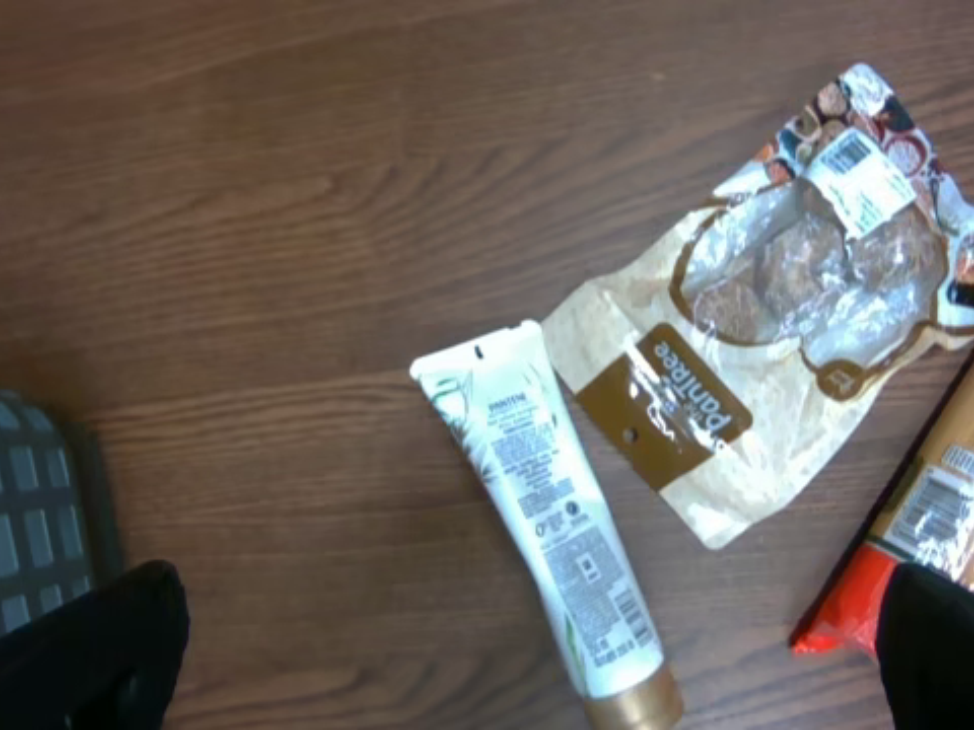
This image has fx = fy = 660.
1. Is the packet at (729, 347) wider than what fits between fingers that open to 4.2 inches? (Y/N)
Y.
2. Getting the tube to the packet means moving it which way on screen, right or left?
Right.
